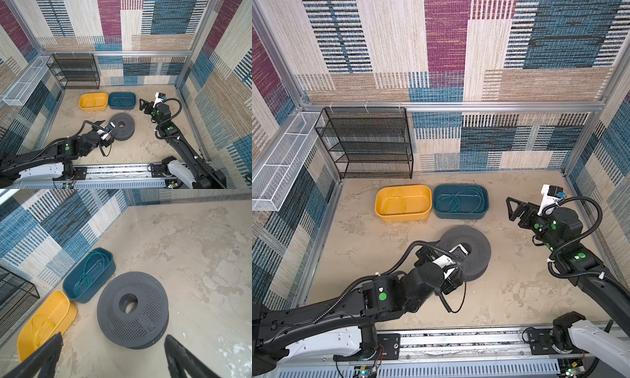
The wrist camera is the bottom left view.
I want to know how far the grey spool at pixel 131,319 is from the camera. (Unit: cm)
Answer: 27.5 centimetres.
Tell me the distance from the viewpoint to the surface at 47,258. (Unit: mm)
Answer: 523 millimetres.
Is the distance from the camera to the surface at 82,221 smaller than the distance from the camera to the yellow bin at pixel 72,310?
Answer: No.
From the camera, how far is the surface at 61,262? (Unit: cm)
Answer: 58.1 centimetres.
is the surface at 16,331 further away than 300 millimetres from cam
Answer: Yes.
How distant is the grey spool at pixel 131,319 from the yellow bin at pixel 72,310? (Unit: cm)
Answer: 24.6 centimetres.
